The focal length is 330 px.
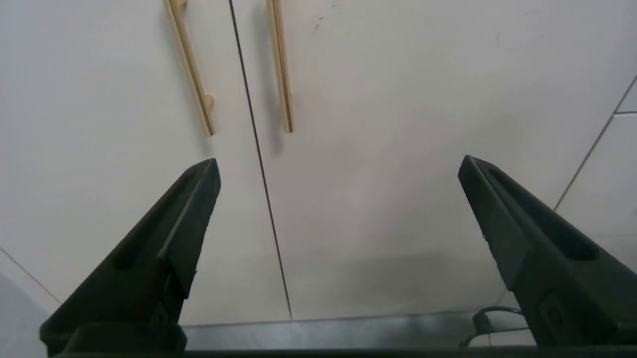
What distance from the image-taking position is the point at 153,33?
272 mm

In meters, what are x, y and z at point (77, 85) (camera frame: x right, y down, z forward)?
(-0.224, -0.092, 0.300)

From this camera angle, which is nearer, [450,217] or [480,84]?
[480,84]

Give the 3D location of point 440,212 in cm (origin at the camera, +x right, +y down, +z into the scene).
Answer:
(17.0, 4.0, 44.0)

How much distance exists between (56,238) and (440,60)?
20.99 inches

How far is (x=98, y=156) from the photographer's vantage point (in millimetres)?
356

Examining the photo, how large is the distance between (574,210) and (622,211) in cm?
7.7

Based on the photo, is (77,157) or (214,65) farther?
(77,157)

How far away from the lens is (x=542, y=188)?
41.7 cm

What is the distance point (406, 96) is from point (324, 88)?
0.08 m

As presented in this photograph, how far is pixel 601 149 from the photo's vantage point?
37.9 centimetres

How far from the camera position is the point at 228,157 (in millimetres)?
365

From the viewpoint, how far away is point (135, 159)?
36.2cm

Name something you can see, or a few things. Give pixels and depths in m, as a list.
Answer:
- cabinet doors (399, 149): 0.367 m

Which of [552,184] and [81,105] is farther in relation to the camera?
[552,184]

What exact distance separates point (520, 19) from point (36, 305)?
804 millimetres

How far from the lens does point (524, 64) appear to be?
0.30 m

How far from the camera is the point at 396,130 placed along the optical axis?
13.74 inches
